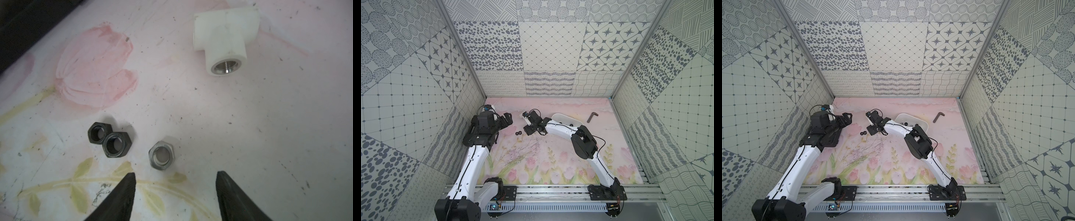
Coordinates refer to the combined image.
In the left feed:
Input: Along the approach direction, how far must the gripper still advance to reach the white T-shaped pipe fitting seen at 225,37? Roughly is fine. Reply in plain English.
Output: Roughly 8 centimeters ahead of the tips.
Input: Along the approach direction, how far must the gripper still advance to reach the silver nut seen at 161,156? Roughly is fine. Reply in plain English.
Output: Roughly 3 centimeters ahead of the tips.
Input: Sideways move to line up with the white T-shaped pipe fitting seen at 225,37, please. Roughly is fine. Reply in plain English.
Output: 5 centimeters to the right or so.
